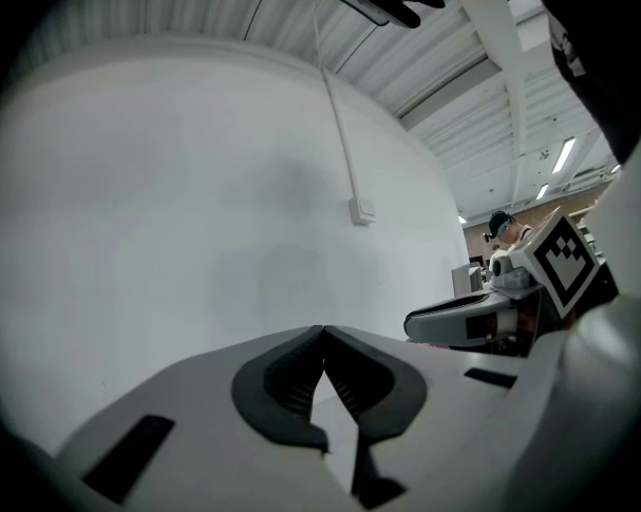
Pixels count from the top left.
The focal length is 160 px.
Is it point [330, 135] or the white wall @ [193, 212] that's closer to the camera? The white wall @ [193, 212] is nearer the lens.
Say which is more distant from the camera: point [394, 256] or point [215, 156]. Point [394, 256] is deeper.
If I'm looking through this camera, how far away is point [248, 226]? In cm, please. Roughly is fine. 35 cm or so.
